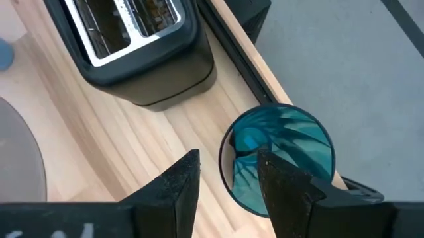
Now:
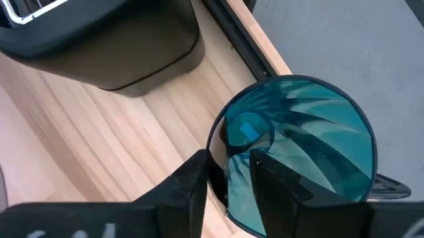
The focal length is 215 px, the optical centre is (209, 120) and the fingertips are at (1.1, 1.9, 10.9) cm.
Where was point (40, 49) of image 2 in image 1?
[110, 80]
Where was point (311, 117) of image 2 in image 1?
[301, 135]
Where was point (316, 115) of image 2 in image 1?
[305, 133]
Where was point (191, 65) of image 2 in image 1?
[205, 87]
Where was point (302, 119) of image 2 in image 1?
[293, 136]
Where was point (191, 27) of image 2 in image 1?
[208, 59]
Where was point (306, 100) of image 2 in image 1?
[297, 120]
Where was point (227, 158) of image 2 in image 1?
[234, 160]
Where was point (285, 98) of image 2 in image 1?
[280, 118]
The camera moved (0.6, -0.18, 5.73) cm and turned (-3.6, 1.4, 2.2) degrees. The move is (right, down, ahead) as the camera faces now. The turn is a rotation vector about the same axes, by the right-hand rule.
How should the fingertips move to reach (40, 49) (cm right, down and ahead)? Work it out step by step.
In image 1: (110, 80)
Lens distortion: small
With the camera's turn undone = (110, 80) rotated by (3.6, -1.4, -2.2) degrees = (100, 69)
Parallax in x = 100 - 40 = 60 px
Pixels from centre = 100 - 209 = -109 px
Depth = (focal length * move right - pixels from centre * move ahead) / parallax = (215 * 0.6 - (-109) * 5.73) / 60 = (129 - (-624.57)) / 60 = 753.57 / 60 = 12.6 cm
Right of the camera ~ -10.1 cm
Down from the camera ~ -4.2 cm
From the fingertips = (right, down, depth) - fingertips = (-10.1, -4.2, 12.6) - (1.1, 1.9, 10.9) = (-11.2, -6.1, 1.7) cm
Is that point where the fingertips would close? no
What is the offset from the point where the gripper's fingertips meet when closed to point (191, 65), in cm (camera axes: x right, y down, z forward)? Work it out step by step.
In image 1: (205, 87)
Lens distortion: small
With the camera's turn undone = (205, 87) rotated by (3.6, -1.4, -2.2) degrees = (198, 73)
Parallax in y = 73 - 65 = 8 px, too small to triangulate
Depth by eye ~ 25.4 cm
Right of the camera = (x - centre x) * depth / focal length = (191 - 209) * 25.4 / 215 = -2.1 cm
Down from the camera = (y - centre y) * depth / focal length = (65 - 120) * 25.4 / 215 = -6.5 cm
From the fingertips = (right, down, depth) - fingertips = (-2.1, -6.5, 25.4) - (1.1, 1.9, 10.9) = (-3.2, -8.4, 14.5) cm
Is that point where the fingertips would close? no
